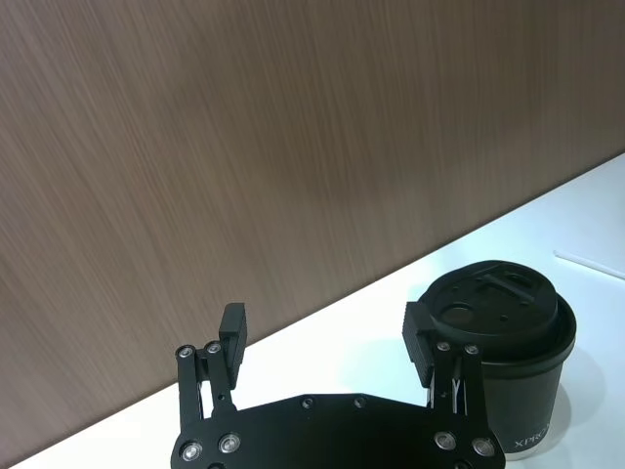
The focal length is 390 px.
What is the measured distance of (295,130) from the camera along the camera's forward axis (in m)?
0.371

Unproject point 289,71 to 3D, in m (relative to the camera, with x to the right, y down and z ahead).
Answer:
(-0.020, -0.151, 0.352)

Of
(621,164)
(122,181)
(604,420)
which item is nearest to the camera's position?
(604,420)

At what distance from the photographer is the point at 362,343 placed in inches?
14.82

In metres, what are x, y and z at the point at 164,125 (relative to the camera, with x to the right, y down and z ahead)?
(-0.124, -0.093, 0.322)

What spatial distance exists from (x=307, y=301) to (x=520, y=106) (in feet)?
1.195

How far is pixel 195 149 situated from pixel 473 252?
33.8 cm

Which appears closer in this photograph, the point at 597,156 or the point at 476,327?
the point at 476,327

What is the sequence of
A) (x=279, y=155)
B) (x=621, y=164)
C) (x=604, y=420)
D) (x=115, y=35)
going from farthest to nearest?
1. (x=621, y=164)
2. (x=279, y=155)
3. (x=115, y=35)
4. (x=604, y=420)

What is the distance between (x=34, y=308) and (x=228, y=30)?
28.4 cm

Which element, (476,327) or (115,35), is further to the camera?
(115,35)

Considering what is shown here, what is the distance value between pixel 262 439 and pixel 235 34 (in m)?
0.315

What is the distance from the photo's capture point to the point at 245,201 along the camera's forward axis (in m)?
0.371

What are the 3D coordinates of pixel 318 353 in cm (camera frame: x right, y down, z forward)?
(0.7, 11.6, 38.0)

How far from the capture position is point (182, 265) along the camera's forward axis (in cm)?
36.3

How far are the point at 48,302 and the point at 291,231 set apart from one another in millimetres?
226

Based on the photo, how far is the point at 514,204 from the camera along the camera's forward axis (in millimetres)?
534

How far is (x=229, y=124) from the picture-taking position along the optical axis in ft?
1.126

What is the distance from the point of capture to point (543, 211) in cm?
50.6

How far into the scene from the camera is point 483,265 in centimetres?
24.9

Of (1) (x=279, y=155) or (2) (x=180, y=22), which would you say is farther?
(1) (x=279, y=155)

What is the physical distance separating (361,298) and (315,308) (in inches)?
2.13

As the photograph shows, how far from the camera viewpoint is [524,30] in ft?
1.470
